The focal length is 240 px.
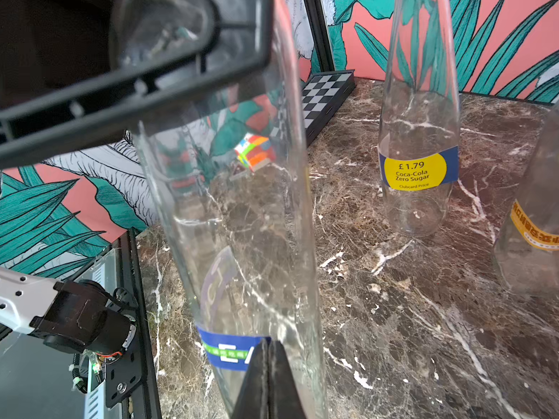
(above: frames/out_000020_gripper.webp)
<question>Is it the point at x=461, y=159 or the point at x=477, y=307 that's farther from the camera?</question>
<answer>the point at x=461, y=159</answer>
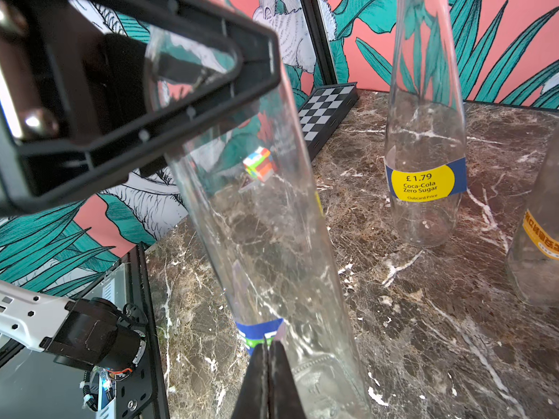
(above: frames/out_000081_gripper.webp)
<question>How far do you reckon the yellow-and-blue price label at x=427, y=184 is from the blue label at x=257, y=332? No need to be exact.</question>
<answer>23 centimeters</answer>
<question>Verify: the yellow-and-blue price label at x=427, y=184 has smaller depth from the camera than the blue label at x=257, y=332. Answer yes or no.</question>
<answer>no</answer>
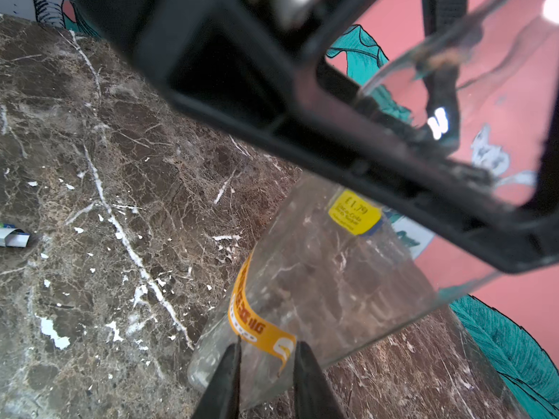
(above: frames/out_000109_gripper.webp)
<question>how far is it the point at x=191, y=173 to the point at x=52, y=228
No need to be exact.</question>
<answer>17 centimeters</answer>
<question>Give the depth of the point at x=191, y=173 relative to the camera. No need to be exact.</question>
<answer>35 centimeters</answer>
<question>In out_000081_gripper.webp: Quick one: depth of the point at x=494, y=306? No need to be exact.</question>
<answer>27 centimeters</answer>
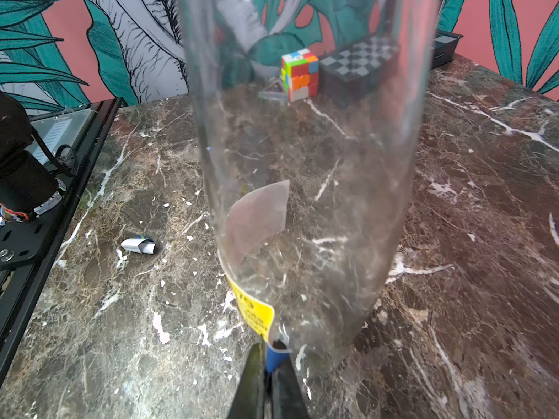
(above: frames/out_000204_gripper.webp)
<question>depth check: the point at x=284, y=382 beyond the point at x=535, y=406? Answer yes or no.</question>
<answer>no</answer>
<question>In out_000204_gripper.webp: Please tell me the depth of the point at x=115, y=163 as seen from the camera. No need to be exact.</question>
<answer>38 centimeters</answer>
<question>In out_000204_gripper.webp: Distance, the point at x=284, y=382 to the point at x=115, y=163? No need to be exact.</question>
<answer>43 centimeters</answer>
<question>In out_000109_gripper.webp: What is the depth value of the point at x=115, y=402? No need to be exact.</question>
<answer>18 centimeters</answer>
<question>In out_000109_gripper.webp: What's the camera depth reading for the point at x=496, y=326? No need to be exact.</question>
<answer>46 centimeters</answer>
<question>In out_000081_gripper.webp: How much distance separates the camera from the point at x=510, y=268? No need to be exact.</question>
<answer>27 centimeters</answer>
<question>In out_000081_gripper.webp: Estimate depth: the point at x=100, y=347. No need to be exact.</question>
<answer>34 centimeters</answer>
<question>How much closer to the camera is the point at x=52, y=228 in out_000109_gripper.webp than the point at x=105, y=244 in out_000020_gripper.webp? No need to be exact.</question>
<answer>41 centimeters</answer>
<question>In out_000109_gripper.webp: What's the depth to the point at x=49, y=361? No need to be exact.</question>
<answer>17 centimeters</answer>
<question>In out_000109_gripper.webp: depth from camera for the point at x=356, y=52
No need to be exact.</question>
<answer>60 centimeters</answer>
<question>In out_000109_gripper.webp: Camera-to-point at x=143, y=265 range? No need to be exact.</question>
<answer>24 centimeters</answer>
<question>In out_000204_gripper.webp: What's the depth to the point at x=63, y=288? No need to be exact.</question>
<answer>24 centimeters</answer>
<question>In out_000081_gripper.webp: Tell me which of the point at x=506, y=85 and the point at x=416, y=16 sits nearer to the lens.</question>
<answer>the point at x=416, y=16</answer>
